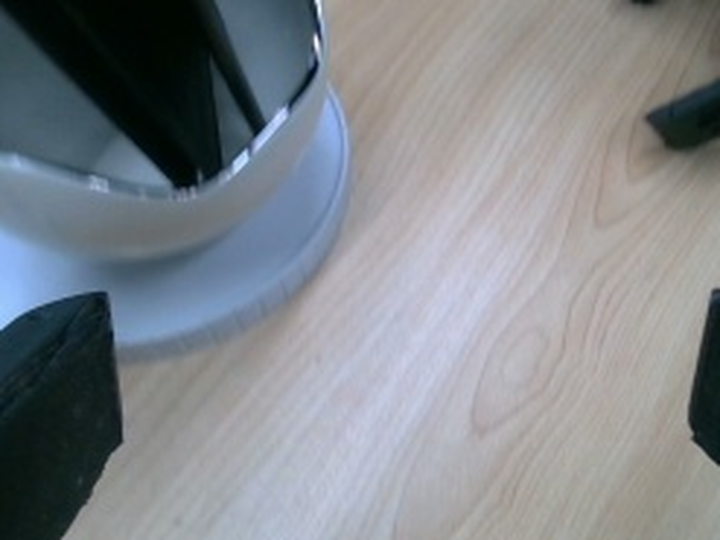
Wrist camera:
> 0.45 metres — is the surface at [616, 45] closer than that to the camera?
Yes
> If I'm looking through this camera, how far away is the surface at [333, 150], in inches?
~10.1 inches
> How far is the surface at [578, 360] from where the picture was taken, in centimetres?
~22.2 centimetres
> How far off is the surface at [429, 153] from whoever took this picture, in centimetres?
~27.2 centimetres
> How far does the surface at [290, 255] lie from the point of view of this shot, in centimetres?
~23.3 centimetres
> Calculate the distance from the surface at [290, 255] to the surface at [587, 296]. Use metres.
~0.110 metres
